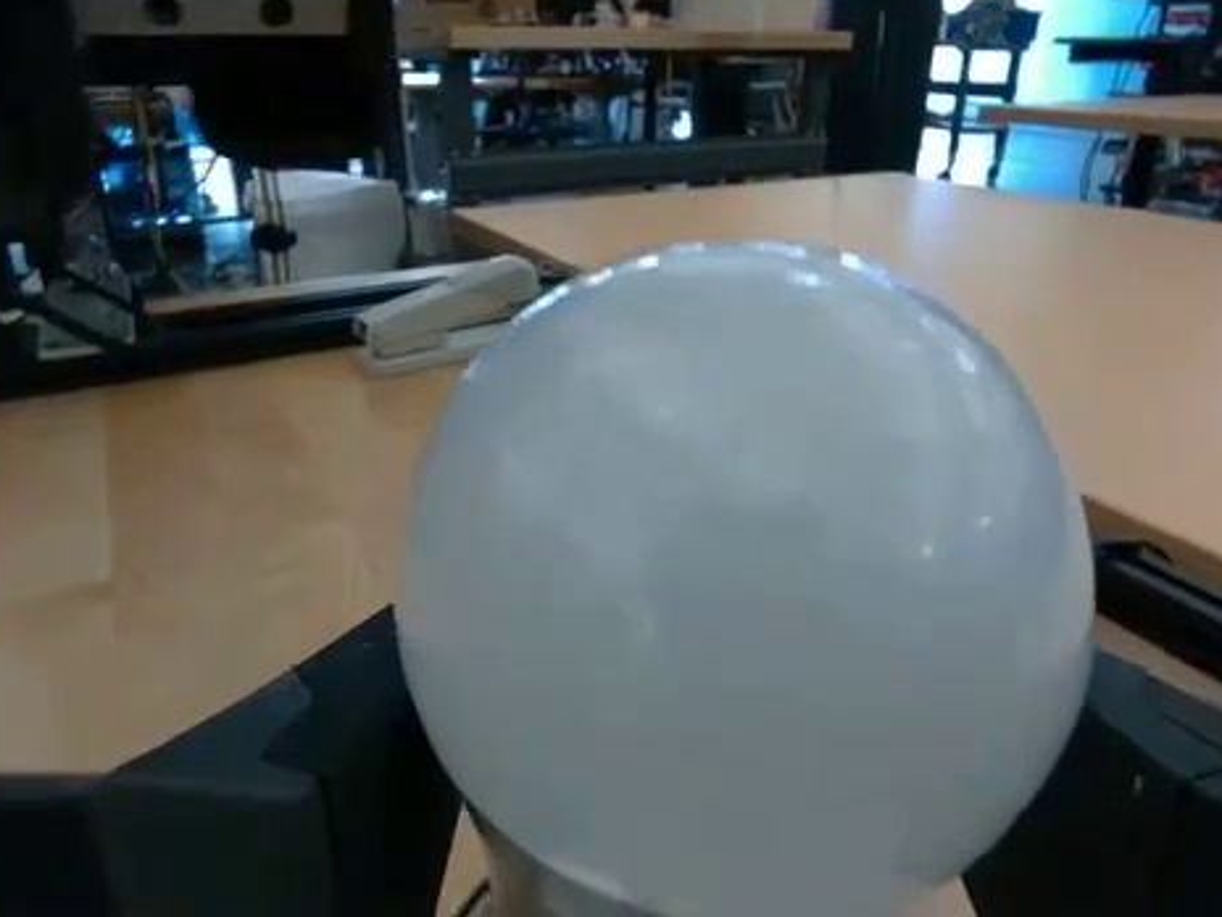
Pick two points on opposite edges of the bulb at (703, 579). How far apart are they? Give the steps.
Physical size: about 5.6 cm
Edge pixels: (406, 579), (1089, 579)
Size in the image = 1089 - 406 = 683 px
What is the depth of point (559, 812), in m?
0.065
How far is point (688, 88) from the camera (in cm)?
274.0
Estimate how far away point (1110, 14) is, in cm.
257.0
